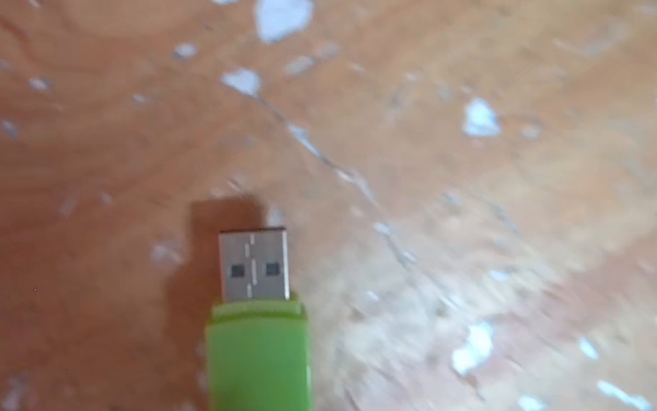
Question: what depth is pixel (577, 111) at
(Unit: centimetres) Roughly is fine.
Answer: 10 centimetres

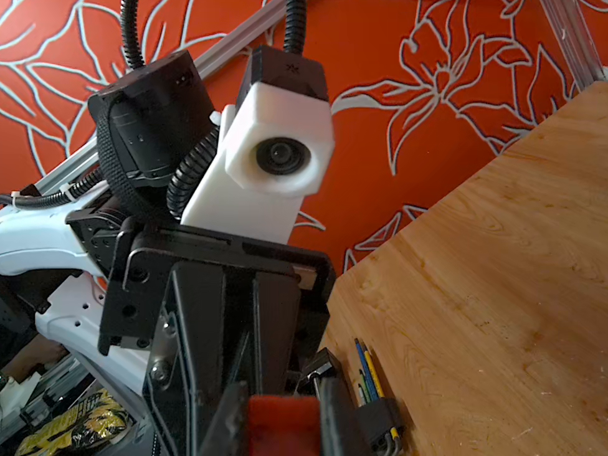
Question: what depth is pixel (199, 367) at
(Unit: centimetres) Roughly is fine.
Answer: 16 centimetres

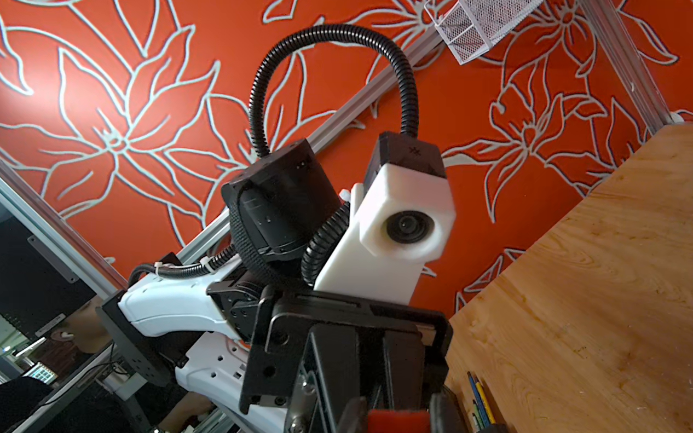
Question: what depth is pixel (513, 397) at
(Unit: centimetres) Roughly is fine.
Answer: 47 centimetres

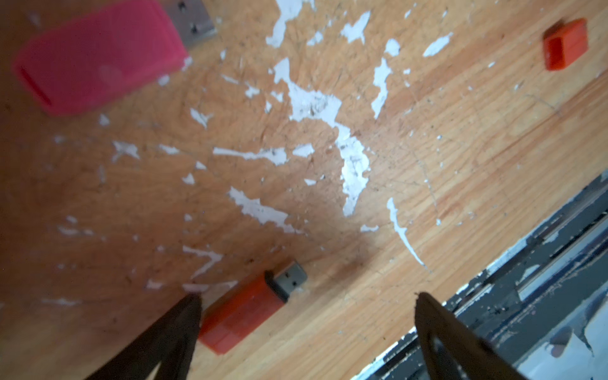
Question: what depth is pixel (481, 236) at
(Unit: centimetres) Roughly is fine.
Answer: 14 centimetres

